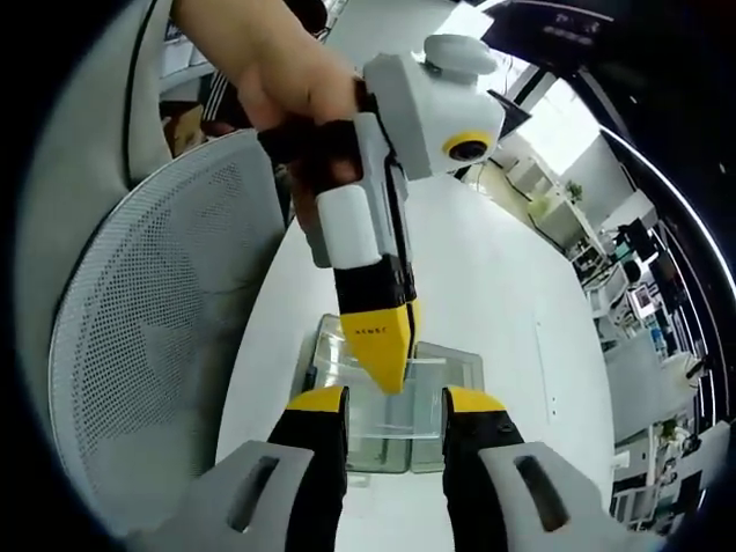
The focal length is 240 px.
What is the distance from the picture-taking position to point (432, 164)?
0.429 feet

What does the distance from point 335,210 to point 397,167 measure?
69 millimetres

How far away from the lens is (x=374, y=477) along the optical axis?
0.212 meters

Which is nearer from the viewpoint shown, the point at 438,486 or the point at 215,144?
the point at 215,144

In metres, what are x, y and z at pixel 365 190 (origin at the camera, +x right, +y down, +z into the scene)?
(-0.001, -0.033, 0.090)

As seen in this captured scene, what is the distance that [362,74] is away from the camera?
92mm

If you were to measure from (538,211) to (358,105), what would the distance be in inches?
169.09

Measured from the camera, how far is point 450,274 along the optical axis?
1.487 feet

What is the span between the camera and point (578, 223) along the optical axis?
2.848 metres

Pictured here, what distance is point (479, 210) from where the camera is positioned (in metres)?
0.691

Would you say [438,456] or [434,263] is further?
[434,263]

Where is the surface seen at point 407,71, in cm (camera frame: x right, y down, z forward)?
(1.6, -9.2, 8.0)

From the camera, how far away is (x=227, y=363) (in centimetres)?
24.2

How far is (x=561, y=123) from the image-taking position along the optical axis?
280.9 cm

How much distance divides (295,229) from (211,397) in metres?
0.268

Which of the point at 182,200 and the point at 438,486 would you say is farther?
the point at 438,486

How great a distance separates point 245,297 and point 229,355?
0.270 ft
